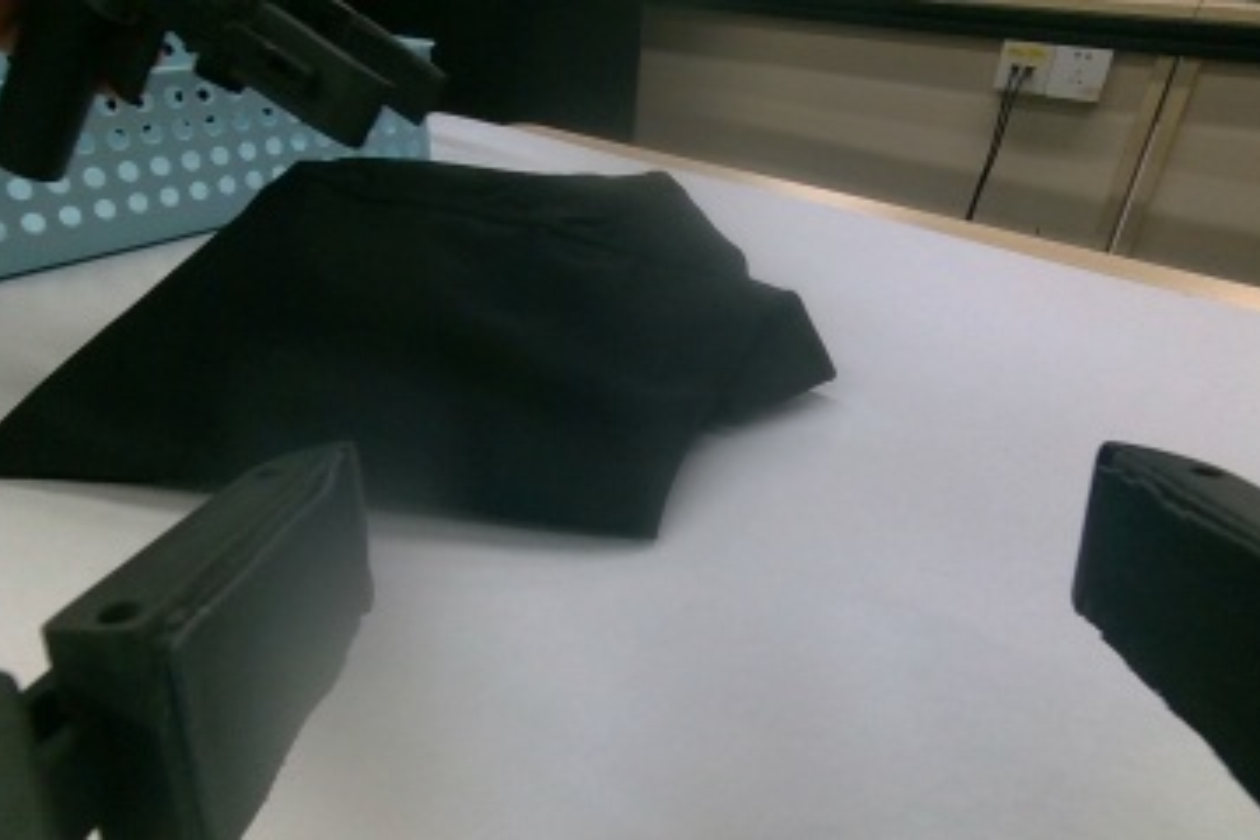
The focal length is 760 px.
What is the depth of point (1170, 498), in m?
0.078
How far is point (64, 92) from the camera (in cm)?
25.3
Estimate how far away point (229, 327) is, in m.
0.249
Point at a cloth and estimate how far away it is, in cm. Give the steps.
Pixel: (442, 334)
Endpoints: (136, 307), (833, 373)
Size in the image = √((833 - 136)² + (373 - 307)²) = 700 px
Actual size ≈ 23.9 cm
Depth = focal length · actual size / size in the image = 760 · 23.9 / 700 = 25.9 cm
